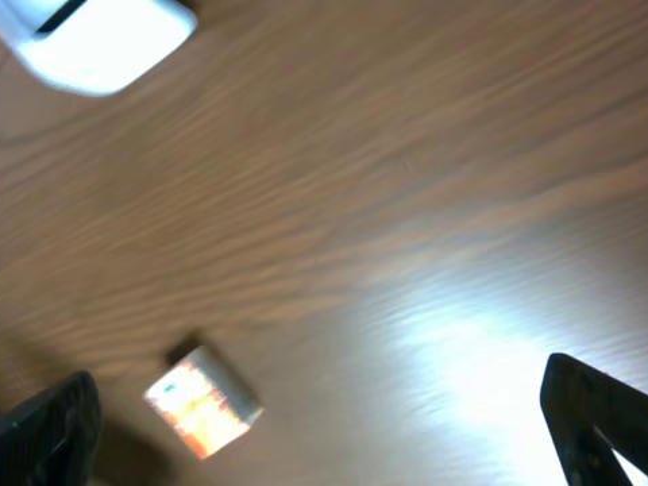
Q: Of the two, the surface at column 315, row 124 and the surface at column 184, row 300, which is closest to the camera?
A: The surface at column 315, row 124 sits closer.
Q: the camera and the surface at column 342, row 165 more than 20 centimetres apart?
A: yes
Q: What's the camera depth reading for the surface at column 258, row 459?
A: That's 37.3 centimetres.
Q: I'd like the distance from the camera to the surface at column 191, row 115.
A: Maybe 30.7 centimetres.
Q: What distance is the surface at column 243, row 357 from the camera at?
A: The depth is 34.9 centimetres.
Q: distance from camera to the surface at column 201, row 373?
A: Somewhere near 34.1 centimetres.
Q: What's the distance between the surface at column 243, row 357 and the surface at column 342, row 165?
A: ~17.3 centimetres
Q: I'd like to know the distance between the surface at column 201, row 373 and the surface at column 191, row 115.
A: Approximately 19.6 centimetres.
